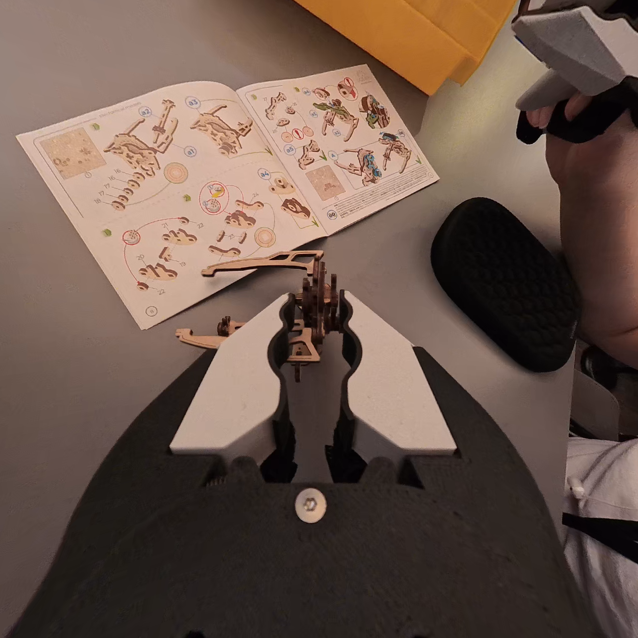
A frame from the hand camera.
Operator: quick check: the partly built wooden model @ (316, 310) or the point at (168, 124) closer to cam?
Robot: the partly built wooden model @ (316, 310)
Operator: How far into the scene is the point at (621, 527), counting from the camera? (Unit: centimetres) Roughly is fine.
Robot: about 26 cm
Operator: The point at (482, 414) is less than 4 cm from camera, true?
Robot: no
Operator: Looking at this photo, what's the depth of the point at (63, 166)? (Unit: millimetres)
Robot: about 166 mm
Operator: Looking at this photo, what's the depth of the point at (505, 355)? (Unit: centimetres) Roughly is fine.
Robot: about 26 cm
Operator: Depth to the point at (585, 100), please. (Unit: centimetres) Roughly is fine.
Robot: about 17 cm
